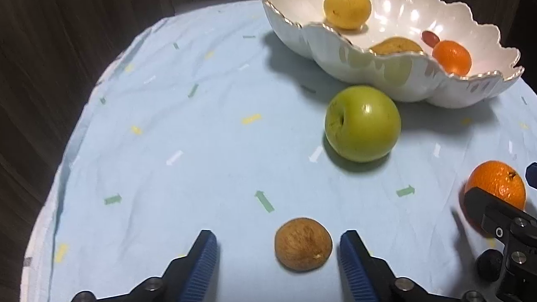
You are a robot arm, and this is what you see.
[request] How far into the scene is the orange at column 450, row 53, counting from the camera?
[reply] ~19.0 cm.
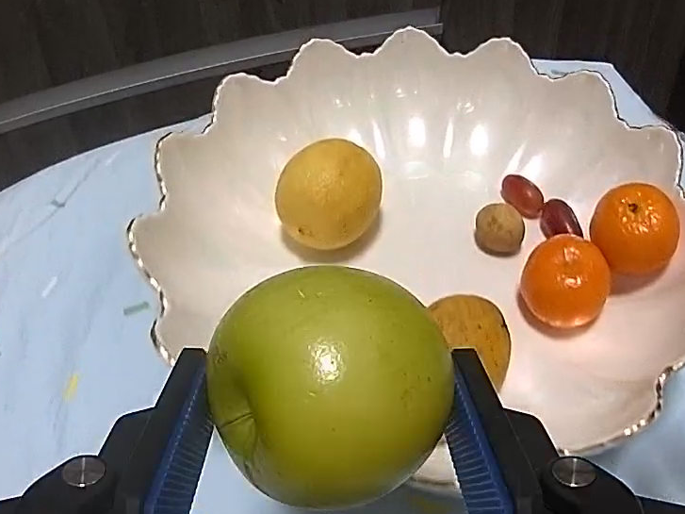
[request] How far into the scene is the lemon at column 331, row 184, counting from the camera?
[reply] ~28.5 cm.
